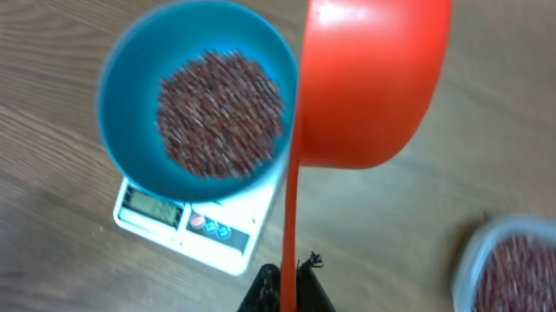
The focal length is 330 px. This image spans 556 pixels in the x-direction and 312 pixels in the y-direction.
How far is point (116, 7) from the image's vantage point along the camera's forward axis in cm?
39.7

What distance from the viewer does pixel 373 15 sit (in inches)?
3.49

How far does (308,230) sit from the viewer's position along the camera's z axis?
34.8 cm

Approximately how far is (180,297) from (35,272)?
16.9 centimetres

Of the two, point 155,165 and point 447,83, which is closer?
point 155,165

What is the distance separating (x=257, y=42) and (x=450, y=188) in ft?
0.788

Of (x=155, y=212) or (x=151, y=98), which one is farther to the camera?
(x=155, y=212)

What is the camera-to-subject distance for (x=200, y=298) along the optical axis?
35.6 centimetres

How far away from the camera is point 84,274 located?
1.225 feet

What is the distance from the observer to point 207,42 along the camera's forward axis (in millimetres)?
319

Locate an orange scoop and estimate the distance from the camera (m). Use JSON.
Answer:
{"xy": [373, 70], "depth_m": 0.090}

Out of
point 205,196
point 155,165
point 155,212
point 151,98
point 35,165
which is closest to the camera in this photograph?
point 205,196

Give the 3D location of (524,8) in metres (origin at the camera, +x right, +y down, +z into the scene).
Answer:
(0.262, -0.157, 0.340)

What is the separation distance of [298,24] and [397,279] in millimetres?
292

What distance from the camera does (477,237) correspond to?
0.928 ft

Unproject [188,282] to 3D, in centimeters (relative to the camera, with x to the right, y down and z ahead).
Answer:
(-9.5, 13.6, 35.8)

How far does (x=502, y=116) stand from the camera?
1.094 ft

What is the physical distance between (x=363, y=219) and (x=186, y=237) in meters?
0.184
